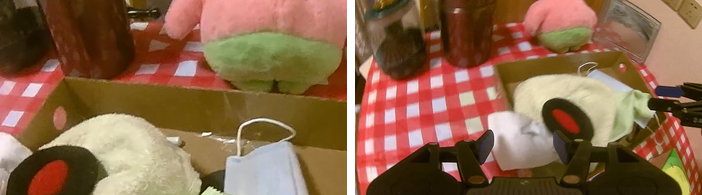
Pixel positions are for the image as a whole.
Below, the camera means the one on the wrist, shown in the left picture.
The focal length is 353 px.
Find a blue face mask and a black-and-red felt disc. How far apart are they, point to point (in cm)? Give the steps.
Blue face mask: pixel (267, 173), depth: about 27.3 cm
Black-and-red felt disc: pixel (52, 180), depth: about 24.6 cm
Difference across the image: about 16.6 cm
Depth difference = 27.3 - 24.6 = 2.7 cm
Distance = sqrt(difference across the image^2 + depth difference^2) = sqrt(16.6^2 + 2.7^2) = 16.8 cm
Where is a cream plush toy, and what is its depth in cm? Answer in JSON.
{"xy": [133, 150], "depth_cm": 23.8}
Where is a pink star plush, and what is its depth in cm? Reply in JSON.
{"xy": [276, 0], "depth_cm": 31.7}
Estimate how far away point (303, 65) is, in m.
0.345
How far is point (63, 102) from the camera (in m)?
0.356
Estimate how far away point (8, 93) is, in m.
0.449
